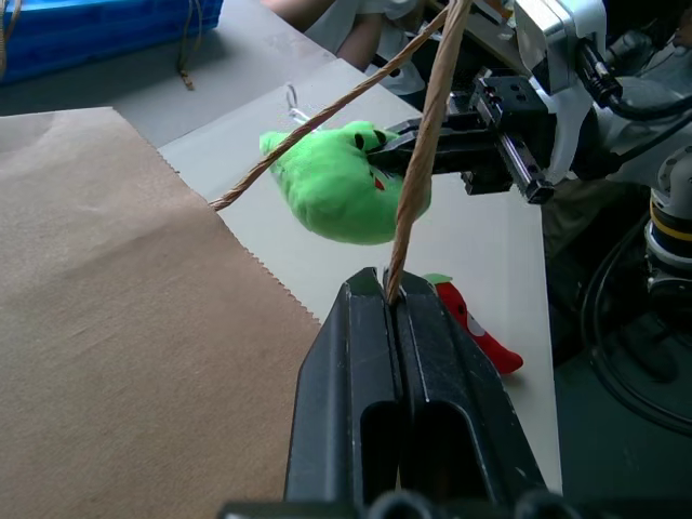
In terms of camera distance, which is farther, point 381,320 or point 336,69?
point 336,69

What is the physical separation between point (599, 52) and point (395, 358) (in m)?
0.21

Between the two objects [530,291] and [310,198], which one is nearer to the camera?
[310,198]

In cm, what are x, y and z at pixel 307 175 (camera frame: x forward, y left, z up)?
(22.0, 1.9, 4.3)

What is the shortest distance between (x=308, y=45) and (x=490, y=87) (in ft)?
1.47

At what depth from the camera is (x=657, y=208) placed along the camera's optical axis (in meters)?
0.29

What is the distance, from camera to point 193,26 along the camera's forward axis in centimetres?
44.9

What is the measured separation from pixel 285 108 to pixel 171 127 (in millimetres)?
144

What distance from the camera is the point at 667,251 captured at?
1.014 ft

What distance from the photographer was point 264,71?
486 mm

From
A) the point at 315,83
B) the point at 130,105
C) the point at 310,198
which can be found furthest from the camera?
the point at 315,83

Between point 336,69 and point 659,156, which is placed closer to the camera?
point 659,156

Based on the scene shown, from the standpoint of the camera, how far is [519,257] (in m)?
0.48

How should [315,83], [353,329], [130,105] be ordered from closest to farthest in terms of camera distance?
[353,329], [130,105], [315,83]

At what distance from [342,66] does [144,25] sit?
0.30m

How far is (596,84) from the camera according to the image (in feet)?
0.63

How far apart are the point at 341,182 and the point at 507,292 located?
271mm

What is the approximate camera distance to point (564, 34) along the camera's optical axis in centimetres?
19.8

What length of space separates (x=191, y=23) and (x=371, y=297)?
1.557ft

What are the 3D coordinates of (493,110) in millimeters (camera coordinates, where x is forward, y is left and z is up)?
(229, -80, 80)

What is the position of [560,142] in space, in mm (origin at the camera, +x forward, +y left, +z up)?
(240, -122, 66)

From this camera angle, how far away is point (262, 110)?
431mm

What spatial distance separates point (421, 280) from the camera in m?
0.09
